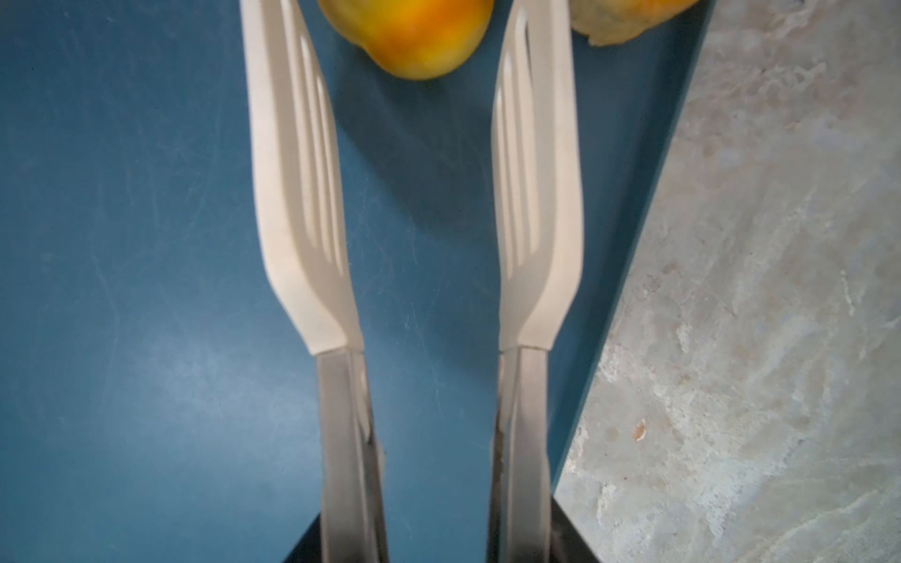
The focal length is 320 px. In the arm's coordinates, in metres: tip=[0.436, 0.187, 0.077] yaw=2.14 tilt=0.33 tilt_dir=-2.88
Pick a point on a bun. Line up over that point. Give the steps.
Bun: pixel (624, 19)
Spot straight below the gripper: (419, 404)
Gap right in the picture ≈ 0.064 m
Gap up in the picture ≈ 0.132 m
Picture right, in the arm's axes = (cos(yaw), sin(yaw)) = (cos(2.14), sin(2.14)) = (-0.539, 0.842)
Picture up, in the arm's axes = (-sin(yaw), cos(yaw)) = (-0.842, -0.539)
Move = gap right × picture right + gap up × picture up = 0.064 × (-0.539, 0.842) + 0.132 × (-0.842, -0.539) = (-0.146, -0.017) m
Target = tip + move = (0.436, 0.187) + (-0.146, -0.017) = (0.290, 0.170) m
Length of the move = √((-0.146)² + (-0.017)²) = 0.147 m
Lined up already (within 0.02 m)? 0.147 ≥ 0.02, so no
